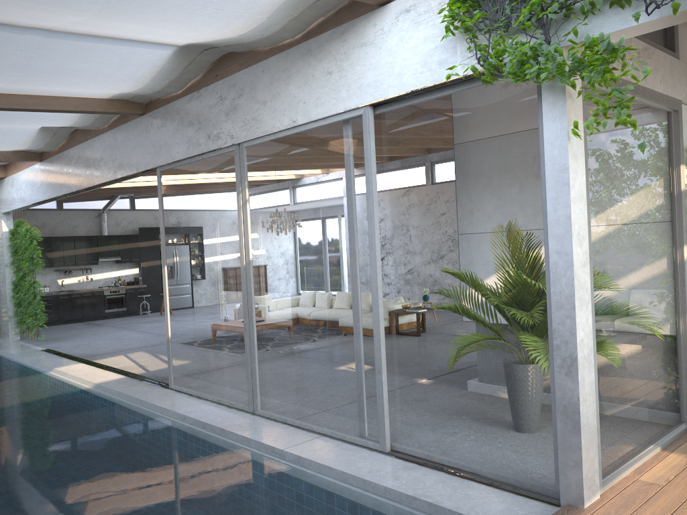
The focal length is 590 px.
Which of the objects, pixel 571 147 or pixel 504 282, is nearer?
pixel 571 147

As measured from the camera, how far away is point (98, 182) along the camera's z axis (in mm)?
8664

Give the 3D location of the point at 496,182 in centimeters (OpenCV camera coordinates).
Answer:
(101, -49, 393)

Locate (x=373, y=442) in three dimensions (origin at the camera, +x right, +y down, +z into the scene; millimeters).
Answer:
(240, 1486, 4785)

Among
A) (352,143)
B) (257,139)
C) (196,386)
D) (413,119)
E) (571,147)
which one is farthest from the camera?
(196,386)

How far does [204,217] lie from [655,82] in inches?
176

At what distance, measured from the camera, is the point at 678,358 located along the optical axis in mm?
4778

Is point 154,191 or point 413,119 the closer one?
point 413,119

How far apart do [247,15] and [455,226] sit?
7.69 ft

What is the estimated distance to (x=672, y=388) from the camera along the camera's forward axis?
15.3 ft

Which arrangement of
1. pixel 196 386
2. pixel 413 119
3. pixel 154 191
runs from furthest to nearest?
1. pixel 154 191
2. pixel 196 386
3. pixel 413 119

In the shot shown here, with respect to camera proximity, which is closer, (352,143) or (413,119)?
(413,119)

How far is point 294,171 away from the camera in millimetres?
5352

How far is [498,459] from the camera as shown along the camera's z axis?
4.03 meters

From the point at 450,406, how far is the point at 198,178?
383 centimetres

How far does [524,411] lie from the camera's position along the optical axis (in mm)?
3862

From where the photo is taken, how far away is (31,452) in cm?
536

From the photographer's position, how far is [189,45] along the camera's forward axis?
18.8 feet

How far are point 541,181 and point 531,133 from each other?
315mm

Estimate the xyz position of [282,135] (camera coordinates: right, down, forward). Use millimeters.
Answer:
(-562, -1120, 5444)

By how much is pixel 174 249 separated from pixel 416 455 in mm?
3967

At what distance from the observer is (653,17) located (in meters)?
3.09

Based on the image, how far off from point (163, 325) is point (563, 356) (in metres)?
12.0
